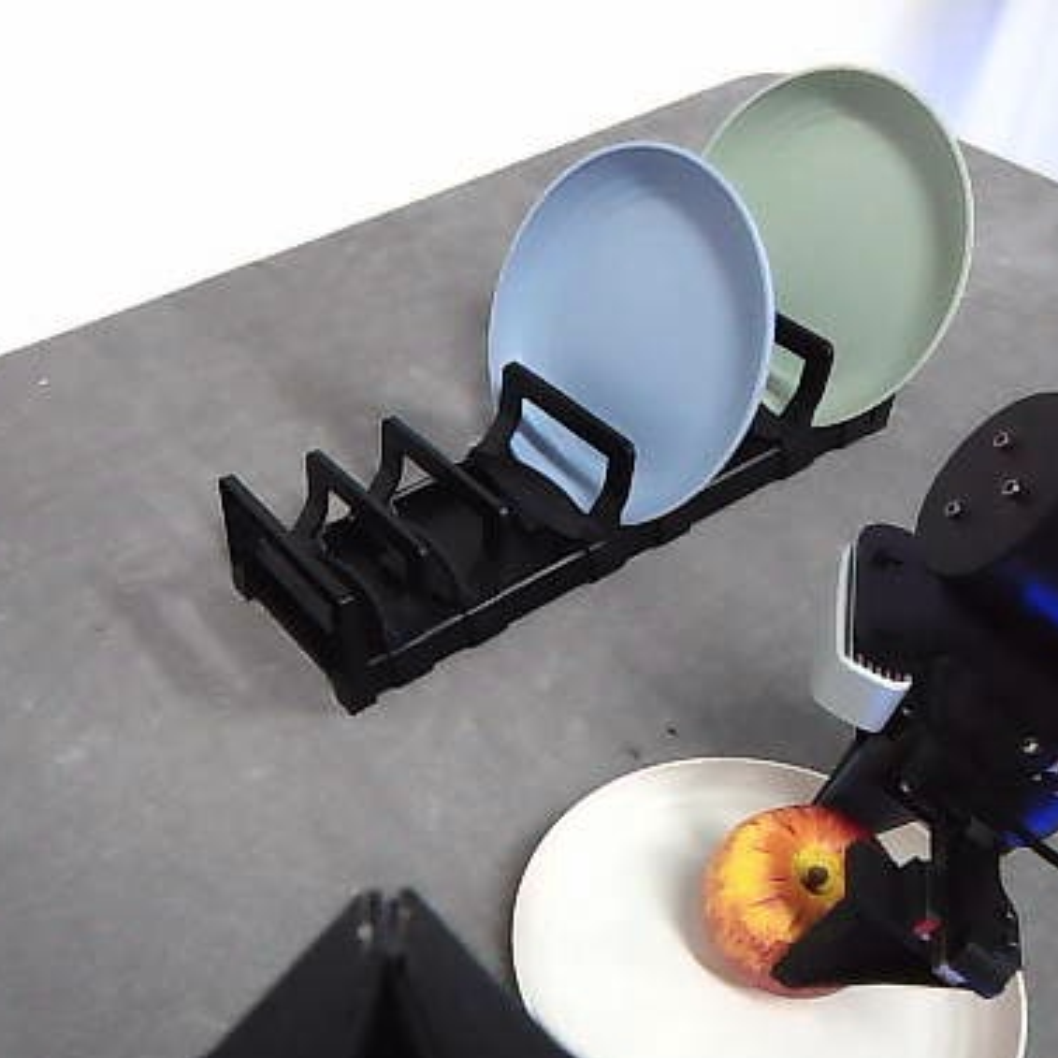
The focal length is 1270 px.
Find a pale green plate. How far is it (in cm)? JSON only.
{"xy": [857, 197], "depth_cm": 72.6}
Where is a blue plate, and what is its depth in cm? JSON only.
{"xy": [632, 296], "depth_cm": 69.1}
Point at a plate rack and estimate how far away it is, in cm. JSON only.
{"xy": [436, 548], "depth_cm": 65.2}
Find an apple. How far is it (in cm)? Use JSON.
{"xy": [784, 888], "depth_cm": 49.7}
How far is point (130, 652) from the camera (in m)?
0.677
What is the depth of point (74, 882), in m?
0.580
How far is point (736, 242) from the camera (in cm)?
62.9
